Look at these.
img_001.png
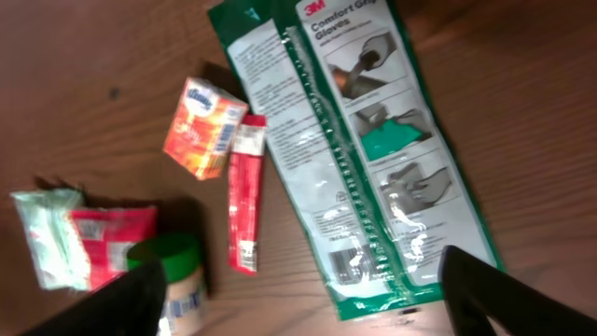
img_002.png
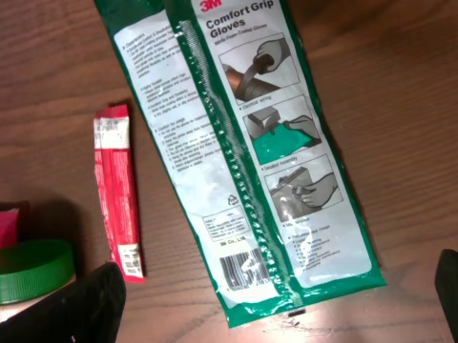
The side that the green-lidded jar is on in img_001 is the left.
